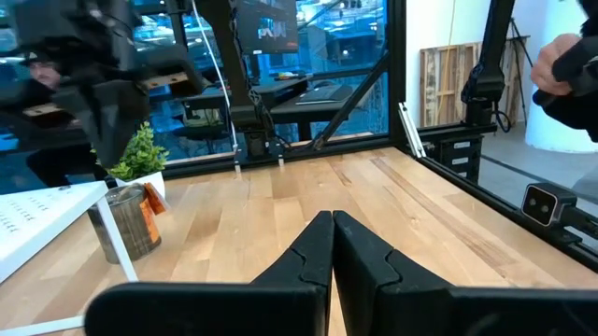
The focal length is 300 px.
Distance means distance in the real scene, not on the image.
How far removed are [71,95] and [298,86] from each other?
1.252 meters

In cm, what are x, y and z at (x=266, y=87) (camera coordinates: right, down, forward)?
(-15.3, -36.9, 132.5)

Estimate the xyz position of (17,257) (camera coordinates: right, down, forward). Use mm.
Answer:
(-178, 54, 187)

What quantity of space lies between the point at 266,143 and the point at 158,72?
0.476m

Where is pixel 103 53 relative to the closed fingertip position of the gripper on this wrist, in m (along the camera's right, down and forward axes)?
(-0.196, -0.130, 0.171)

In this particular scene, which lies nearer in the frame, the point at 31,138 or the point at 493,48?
the point at 493,48

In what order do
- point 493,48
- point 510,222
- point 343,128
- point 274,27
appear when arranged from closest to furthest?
point 510,222 < point 493,48 < point 343,128 < point 274,27

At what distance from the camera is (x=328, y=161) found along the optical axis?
0.754 metres

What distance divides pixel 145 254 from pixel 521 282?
0.485 meters

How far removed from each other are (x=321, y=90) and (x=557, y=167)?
8.170ft

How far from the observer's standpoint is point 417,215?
47.3 centimetres

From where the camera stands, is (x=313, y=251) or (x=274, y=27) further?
(x=274, y=27)

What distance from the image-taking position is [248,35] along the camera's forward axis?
1277mm

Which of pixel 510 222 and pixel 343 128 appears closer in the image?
pixel 510 222

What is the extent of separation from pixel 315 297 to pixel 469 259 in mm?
399

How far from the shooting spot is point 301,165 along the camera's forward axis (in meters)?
0.752

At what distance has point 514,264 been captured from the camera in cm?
34.9

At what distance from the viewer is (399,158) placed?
72.8 centimetres

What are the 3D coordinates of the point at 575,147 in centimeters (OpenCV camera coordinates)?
(264.0, -22.6, 289.0)

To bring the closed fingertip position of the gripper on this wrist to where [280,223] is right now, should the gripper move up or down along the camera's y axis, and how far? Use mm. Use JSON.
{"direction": "down", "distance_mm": 66}

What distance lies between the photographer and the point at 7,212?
24.5 cm

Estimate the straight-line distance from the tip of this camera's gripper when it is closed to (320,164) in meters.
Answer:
0.637

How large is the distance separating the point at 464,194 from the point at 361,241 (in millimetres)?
515

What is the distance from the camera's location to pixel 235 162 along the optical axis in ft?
2.489

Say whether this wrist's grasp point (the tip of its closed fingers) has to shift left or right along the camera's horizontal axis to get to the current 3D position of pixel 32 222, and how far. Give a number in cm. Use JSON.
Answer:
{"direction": "left", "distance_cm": 21.0}

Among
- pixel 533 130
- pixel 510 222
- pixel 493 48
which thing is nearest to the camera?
pixel 510 222

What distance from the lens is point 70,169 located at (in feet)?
7.326
